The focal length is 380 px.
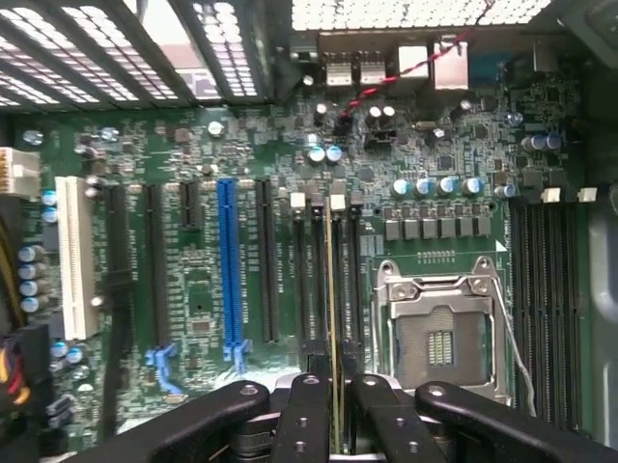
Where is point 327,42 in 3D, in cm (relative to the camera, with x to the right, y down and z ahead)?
(1.0, -9.4, 18.4)

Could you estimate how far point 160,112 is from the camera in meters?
0.212

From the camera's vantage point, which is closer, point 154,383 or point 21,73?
point 21,73

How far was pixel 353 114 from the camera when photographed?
0.703 ft

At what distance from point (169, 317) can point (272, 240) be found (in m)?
0.073

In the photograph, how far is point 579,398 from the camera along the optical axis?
220 mm

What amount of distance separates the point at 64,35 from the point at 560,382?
294mm

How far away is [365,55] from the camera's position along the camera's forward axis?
19.7 centimetres

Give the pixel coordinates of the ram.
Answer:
(330, 290)

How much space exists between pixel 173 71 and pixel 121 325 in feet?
0.427

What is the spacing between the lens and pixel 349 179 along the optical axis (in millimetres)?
216

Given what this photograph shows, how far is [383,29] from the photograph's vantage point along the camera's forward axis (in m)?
0.179

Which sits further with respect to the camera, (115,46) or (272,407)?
(115,46)

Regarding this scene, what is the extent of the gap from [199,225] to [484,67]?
0.181 meters

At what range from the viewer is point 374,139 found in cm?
20.3

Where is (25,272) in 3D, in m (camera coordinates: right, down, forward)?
(-0.152, 0.020, 0.202)

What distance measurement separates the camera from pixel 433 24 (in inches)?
6.94
